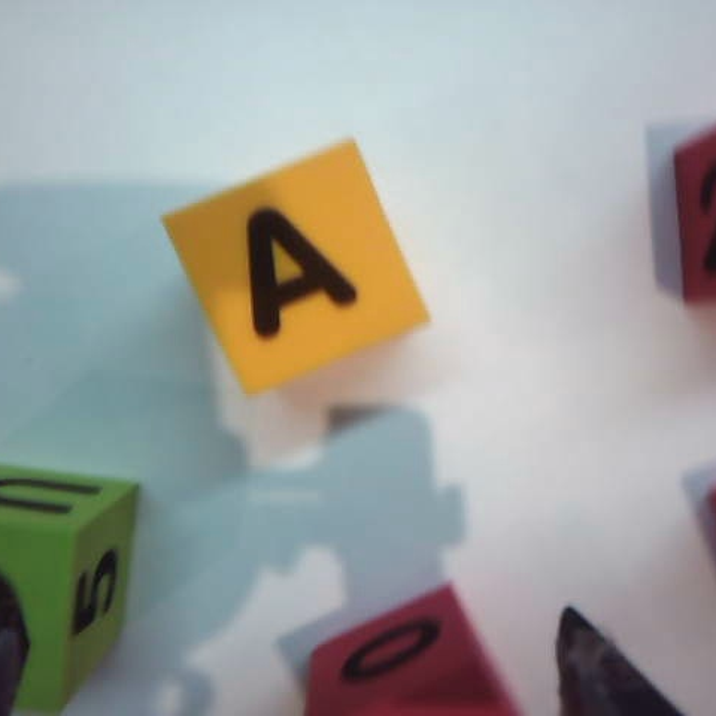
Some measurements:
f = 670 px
required jaw opening for the block seen at (x=290, y=257): 0.049 meters
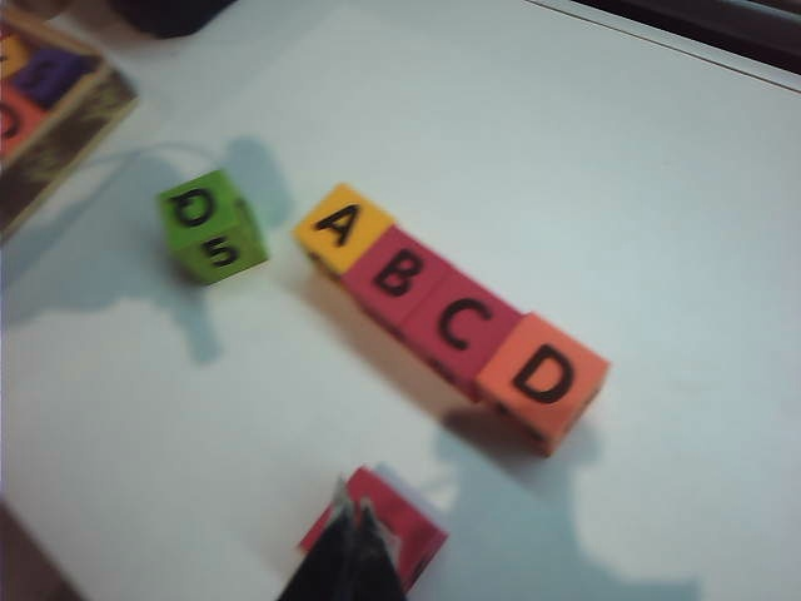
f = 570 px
required jaw opening for the cube seen at (x=343, y=226): 0.051 meters
